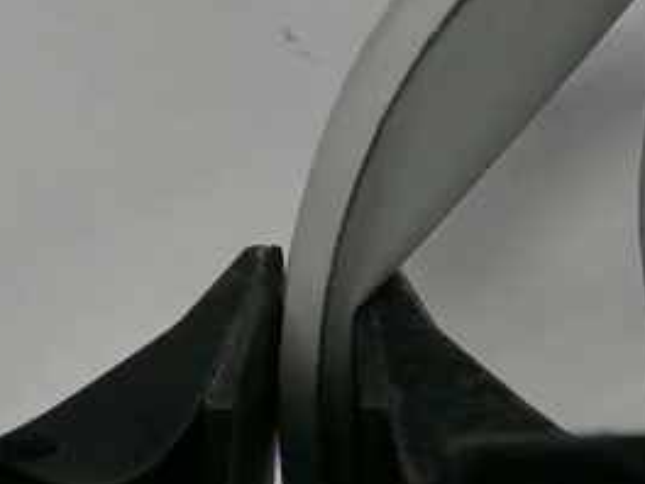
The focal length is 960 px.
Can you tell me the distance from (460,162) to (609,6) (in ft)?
0.094

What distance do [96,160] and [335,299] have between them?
203mm

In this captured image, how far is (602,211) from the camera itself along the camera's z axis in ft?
0.907

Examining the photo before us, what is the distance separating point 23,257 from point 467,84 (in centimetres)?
23.2

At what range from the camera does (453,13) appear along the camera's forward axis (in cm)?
11.1

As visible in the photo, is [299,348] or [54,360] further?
[54,360]

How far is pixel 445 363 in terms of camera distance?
97 mm

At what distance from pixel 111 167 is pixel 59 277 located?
1.66 inches

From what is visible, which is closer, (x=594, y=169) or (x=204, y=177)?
(x=594, y=169)

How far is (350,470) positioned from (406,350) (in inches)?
1.16

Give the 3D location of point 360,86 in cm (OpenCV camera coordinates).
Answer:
(0.5, -1.9, 11.7)

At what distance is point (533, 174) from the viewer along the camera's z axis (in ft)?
0.912

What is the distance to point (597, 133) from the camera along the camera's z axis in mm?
271

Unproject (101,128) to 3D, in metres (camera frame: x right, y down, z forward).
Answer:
(-0.069, -0.036, 0.302)

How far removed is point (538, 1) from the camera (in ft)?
0.385

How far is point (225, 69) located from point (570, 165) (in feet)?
0.350

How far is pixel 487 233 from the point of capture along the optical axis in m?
0.285

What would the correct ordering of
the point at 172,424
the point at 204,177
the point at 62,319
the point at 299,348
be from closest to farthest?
the point at 172,424 < the point at 299,348 < the point at 204,177 < the point at 62,319

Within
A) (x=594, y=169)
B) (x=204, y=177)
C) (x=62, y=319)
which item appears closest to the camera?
(x=594, y=169)

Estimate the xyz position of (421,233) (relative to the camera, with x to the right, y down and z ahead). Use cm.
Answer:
(1.3, -0.1, 12.6)

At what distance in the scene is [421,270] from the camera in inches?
11.50

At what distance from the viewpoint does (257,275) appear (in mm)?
130
